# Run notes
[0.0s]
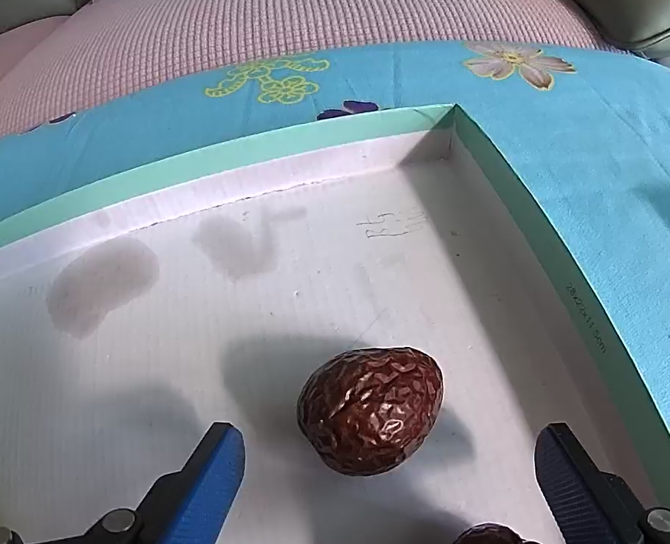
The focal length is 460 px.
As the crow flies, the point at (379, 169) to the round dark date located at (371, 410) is 0.127 m.
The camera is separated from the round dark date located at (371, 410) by 0.109 m.
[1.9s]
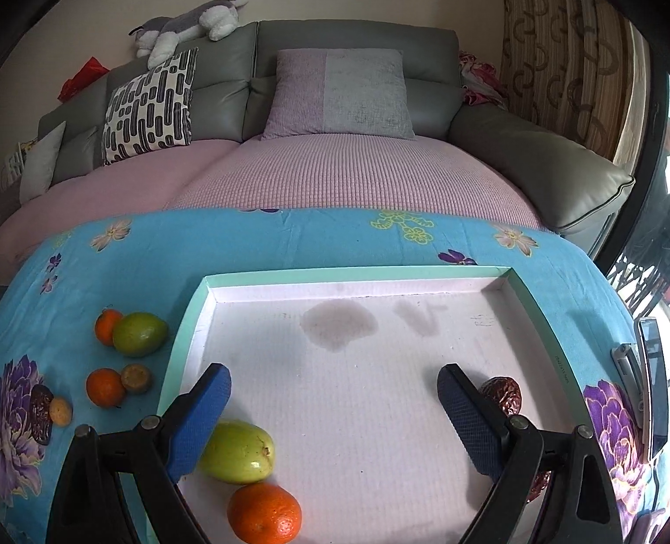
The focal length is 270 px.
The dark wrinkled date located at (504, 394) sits 0.131 m from the camera.
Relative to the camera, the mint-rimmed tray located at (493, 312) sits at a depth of 0.217 m.
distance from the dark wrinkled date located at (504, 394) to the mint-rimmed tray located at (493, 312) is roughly 0.103 m
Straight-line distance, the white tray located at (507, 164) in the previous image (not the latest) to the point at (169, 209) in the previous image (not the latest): 0.146 m.
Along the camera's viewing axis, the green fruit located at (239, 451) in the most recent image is 0.103 m out.
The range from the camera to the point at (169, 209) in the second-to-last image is 0.197 m.
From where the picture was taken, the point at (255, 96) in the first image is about 0.261 m away.
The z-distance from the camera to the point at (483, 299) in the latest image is 0.229 m.
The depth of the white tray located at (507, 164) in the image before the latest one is 0.161 m.
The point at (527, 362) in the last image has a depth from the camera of 0.176 m.
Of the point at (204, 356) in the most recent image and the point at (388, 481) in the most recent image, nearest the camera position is the point at (388, 481) in the most recent image.
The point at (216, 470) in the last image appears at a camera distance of 0.097 m.
